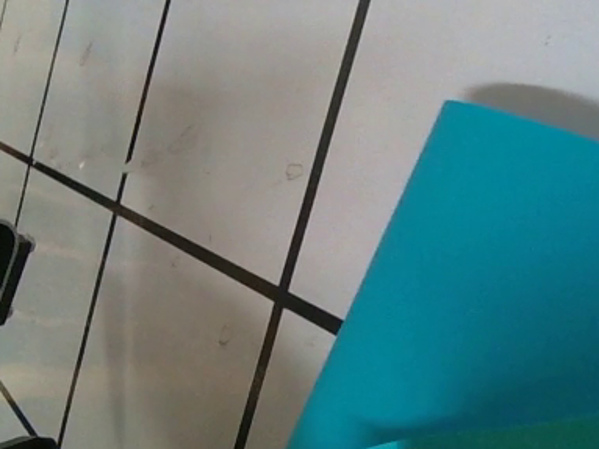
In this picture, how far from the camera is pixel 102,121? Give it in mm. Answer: 249 millimetres
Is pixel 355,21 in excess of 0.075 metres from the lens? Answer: yep
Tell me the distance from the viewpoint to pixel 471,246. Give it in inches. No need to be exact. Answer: 4 inches
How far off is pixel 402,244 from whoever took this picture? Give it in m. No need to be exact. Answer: 0.11 metres
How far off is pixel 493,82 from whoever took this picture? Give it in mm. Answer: 115 millimetres
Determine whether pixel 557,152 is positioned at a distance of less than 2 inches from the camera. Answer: nope
